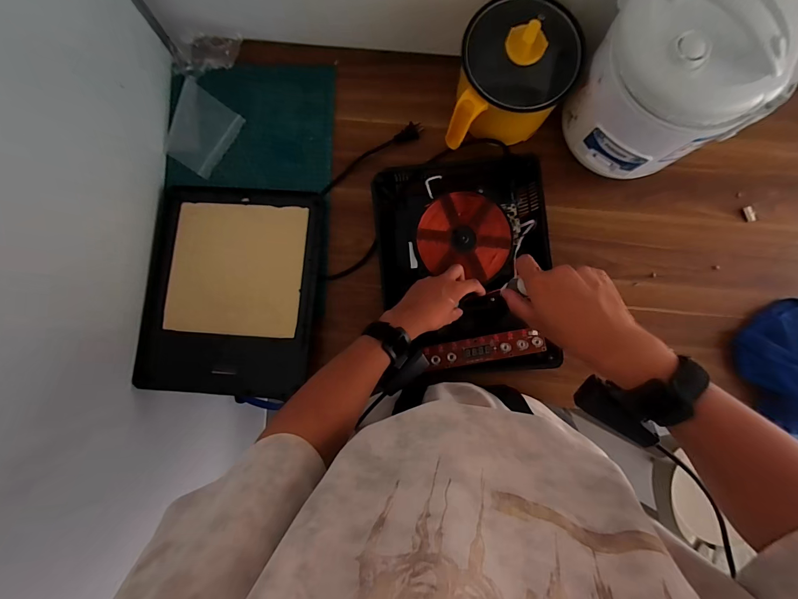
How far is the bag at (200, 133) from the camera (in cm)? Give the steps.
Endpoints: (215, 97), (175, 160)
Physical size ≈ 13.2 cm
Size in pixels = sqrt((215 - 175)^2 + (160 - 97)^2) = 75 px
Focal length ≈ 340 px
Depth = focal length * physical size / size in pixels = 340 * 13.2 / 75 = 59.8 cm
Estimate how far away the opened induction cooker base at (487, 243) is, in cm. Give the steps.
Endpoints: (457, 161), (480, 371)
Physical size ≈ 35.0 cm
Size in pixels = sqrt((480 - 457)^2 + (371 - 161)^2) = 211 px
Depth = focal length * physical size / size in pixels = 340 * 35.0 / 211 = 56.4 cm
